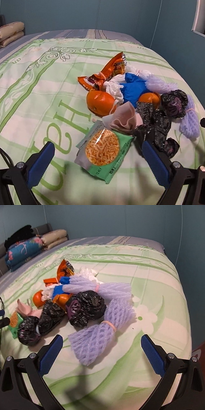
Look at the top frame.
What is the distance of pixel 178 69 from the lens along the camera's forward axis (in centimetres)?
88.8

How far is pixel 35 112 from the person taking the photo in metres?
0.200

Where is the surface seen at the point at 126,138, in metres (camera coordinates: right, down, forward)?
(0.034, 0.050, 0.144)

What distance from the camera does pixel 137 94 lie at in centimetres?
23.7

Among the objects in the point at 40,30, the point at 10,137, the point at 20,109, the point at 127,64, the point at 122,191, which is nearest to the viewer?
the point at 122,191

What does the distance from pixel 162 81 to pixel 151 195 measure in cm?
25.1

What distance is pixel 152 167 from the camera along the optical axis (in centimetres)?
8.1

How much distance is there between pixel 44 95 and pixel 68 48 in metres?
0.363

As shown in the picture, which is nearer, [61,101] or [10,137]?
[10,137]

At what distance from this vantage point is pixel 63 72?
325 millimetres

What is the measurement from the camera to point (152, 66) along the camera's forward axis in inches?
16.42

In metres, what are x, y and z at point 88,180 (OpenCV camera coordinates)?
(-0.019, 0.108, 0.123)

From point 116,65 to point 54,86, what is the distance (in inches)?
6.88

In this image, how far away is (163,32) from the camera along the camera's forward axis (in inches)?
42.78

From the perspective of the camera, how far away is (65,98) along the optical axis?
23.9cm

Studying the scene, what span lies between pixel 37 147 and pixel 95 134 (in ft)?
0.326

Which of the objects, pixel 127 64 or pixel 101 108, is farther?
pixel 127 64

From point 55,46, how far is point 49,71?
29.3cm

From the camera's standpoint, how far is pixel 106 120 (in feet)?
0.493

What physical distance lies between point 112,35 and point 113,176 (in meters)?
1.218

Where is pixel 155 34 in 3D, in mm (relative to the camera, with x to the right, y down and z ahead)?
(807, -1057, 1294)

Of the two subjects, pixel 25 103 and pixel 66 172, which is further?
pixel 25 103

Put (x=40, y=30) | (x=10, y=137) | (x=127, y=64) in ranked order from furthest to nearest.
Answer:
(x=40, y=30), (x=127, y=64), (x=10, y=137)
